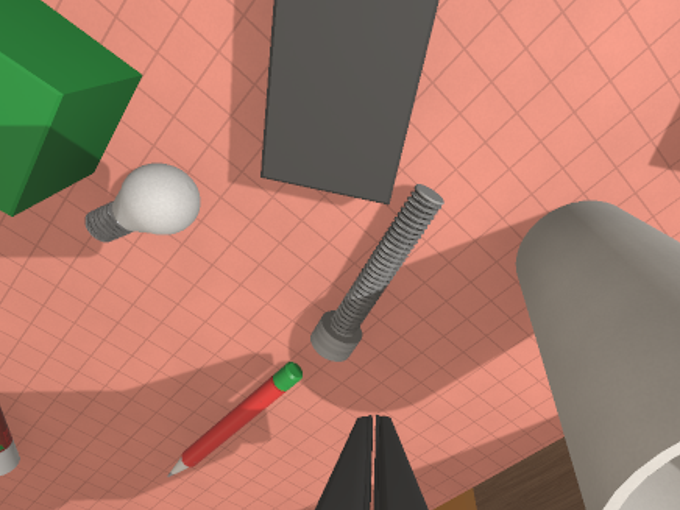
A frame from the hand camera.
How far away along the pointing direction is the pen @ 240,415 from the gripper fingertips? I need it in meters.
approximately 0.055m

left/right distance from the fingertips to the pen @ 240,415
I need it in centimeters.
6.5cm left

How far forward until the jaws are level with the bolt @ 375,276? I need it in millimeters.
approximately 46mm

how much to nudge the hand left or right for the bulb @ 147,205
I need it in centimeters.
7.0cm left

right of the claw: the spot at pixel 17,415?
no

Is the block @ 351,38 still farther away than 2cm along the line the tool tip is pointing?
yes

